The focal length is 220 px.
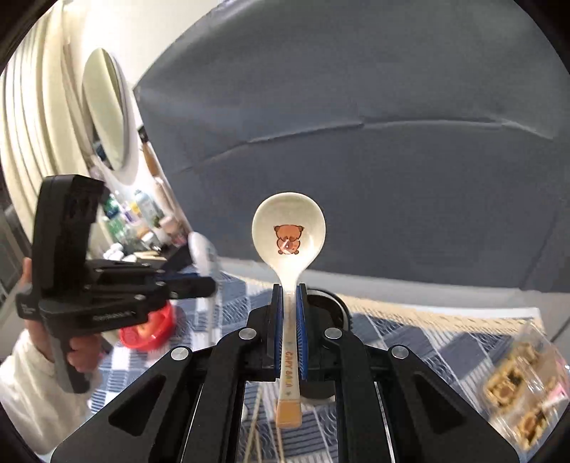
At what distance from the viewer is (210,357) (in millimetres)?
66

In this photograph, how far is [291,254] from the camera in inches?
5.30

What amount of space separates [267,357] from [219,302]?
1.590 feet

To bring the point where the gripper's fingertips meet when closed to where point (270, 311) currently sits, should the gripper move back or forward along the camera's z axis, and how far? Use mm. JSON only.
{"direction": "back", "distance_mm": 29}

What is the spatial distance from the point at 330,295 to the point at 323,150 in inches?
8.54

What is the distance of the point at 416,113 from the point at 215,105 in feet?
1.153

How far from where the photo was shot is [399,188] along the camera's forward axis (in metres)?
0.294

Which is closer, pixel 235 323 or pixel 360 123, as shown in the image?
pixel 360 123

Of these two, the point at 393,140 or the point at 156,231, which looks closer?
the point at 393,140

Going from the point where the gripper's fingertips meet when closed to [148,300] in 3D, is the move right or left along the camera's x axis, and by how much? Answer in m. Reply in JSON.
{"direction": "left", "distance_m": 0.093}

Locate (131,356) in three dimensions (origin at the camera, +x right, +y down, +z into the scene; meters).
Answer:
(-0.399, 0.314, 0.406)

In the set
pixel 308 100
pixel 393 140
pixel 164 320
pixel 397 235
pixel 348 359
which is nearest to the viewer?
pixel 348 359

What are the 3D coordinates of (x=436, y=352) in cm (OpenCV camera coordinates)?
(25.3, 19.1, 25.9)

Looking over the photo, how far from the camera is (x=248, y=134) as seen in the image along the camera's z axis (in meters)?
0.365

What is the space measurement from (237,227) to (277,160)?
0.780ft

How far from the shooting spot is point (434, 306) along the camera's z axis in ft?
1.105

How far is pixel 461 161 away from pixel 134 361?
2.546 ft

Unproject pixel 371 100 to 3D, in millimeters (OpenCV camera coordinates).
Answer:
(118, -184, 237)

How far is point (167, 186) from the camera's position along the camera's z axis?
0.612m

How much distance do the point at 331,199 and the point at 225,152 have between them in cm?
23.4

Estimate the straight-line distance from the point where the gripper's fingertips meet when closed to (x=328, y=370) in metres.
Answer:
0.064

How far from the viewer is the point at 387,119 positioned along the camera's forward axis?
243 millimetres

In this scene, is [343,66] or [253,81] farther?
[253,81]

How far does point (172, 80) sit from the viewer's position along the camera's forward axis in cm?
35.7

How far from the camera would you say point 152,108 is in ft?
1.444

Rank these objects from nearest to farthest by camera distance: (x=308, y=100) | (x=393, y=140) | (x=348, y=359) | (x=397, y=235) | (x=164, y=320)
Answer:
1. (x=348, y=359)
2. (x=393, y=140)
3. (x=308, y=100)
4. (x=397, y=235)
5. (x=164, y=320)

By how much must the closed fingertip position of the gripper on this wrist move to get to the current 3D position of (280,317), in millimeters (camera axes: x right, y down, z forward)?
(-3, 1, -32)
